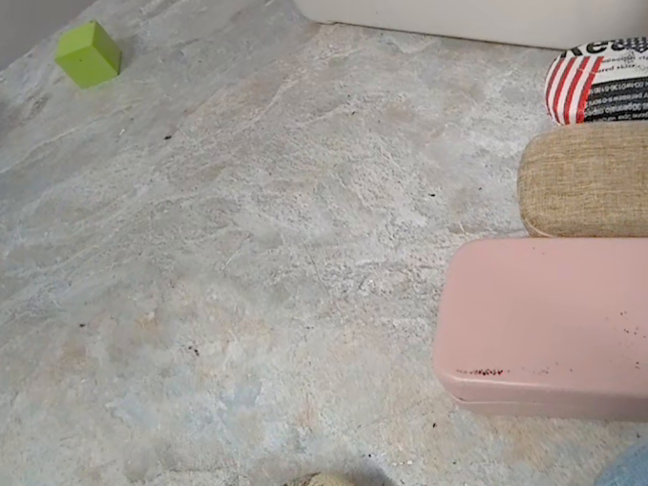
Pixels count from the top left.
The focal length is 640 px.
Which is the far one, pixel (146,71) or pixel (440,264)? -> pixel (146,71)
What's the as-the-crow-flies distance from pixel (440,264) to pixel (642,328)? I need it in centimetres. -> 11.9
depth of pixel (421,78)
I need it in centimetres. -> 41.7
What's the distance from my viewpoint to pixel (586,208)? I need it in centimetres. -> 27.8
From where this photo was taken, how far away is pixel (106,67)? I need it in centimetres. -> 55.5
